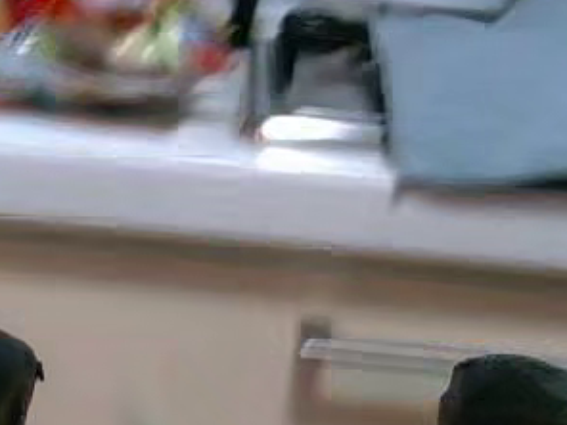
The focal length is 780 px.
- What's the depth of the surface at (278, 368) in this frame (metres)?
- 0.393 metres
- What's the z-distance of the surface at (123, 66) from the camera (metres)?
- 0.390 metres
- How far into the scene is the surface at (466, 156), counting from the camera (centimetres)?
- 36.1 centimetres
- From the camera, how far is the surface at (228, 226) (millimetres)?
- 361 millimetres
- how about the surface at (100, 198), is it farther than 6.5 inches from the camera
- Yes
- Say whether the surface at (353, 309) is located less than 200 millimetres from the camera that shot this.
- No
